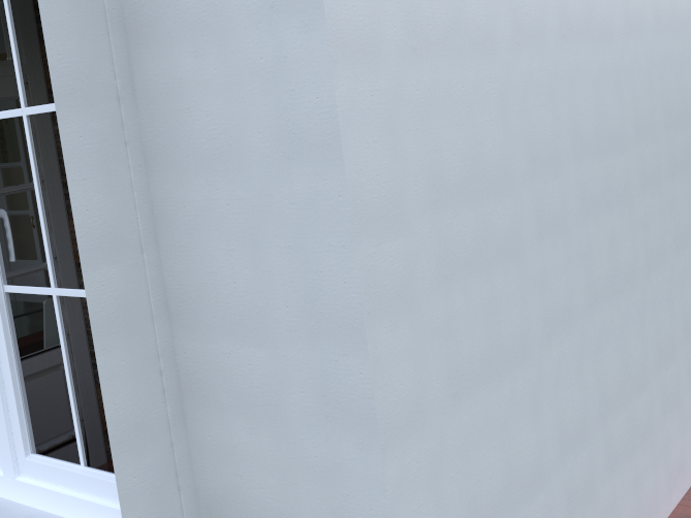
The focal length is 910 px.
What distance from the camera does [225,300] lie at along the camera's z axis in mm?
2467

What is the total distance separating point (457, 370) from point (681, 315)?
1.86m

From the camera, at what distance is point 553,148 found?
2.99 meters

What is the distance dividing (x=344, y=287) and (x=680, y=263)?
7.53ft

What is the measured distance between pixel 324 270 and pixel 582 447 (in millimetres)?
1407

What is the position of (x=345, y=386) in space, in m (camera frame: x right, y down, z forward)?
(0.00, 0.31, 2.27)

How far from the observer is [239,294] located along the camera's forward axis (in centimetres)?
243

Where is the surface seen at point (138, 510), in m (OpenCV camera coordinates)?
(-0.56, 0.68, 2.56)

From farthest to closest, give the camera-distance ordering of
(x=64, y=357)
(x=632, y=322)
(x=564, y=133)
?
(x=632, y=322) → (x=564, y=133) → (x=64, y=357)

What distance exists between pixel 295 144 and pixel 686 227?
247cm

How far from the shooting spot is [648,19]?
12.1 ft

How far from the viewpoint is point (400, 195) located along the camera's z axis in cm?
230

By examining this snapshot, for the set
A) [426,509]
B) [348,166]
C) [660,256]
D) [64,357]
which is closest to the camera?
[348,166]

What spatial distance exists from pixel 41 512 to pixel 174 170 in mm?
1272

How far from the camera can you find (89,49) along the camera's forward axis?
238cm

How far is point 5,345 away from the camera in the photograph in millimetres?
2966

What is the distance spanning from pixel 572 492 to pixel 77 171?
1911 millimetres

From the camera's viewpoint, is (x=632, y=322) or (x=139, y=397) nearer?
(x=139, y=397)

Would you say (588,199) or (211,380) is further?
(588,199)

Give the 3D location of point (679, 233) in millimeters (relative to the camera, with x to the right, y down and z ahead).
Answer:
(1445, -111, 3971)

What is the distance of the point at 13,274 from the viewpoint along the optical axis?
15.5 feet

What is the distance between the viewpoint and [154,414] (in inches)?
102

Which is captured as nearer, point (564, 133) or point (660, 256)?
point (564, 133)
